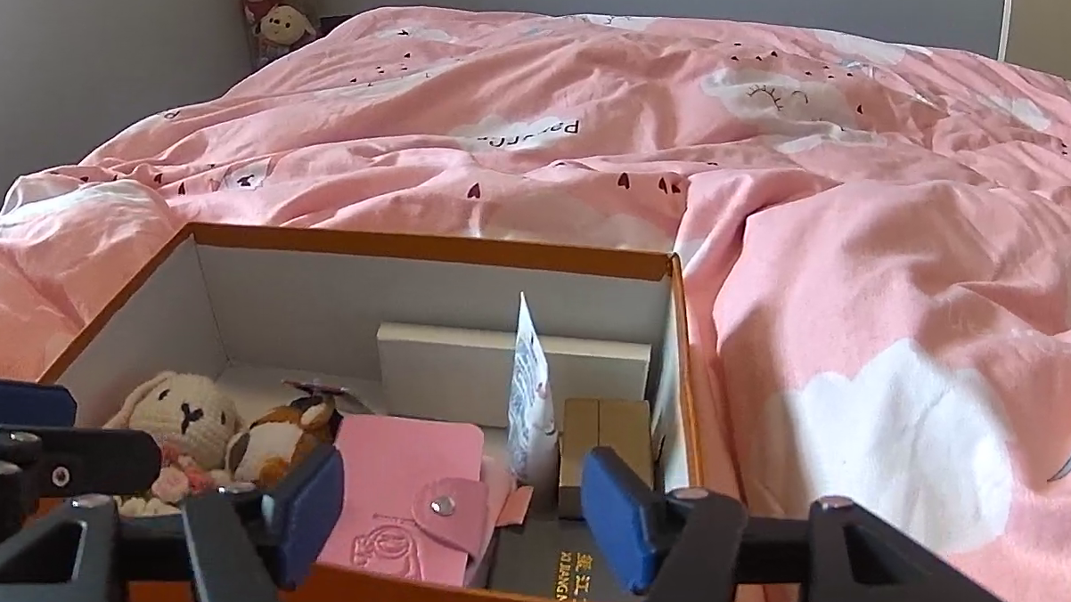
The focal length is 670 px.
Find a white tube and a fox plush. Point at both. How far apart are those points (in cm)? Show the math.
White tube: at (529, 403), depth ≈ 31.0 cm
Fox plush: at (280, 437), depth ≈ 31.3 cm
Difference across the image ≈ 12.2 cm
Depth difference = 31.3 − 31.0 = 0.3 cm
Distance = √(difference across the image² + depth difference²) = √(12.2² + 0.3²) = 12.2 cm
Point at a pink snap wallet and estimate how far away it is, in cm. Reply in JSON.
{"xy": [402, 498], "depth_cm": 29.5}
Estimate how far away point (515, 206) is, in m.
0.490
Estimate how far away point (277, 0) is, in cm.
208.9
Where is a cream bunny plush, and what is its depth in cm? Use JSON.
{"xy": [183, 410], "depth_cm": 31.5}
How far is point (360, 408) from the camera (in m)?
0.370
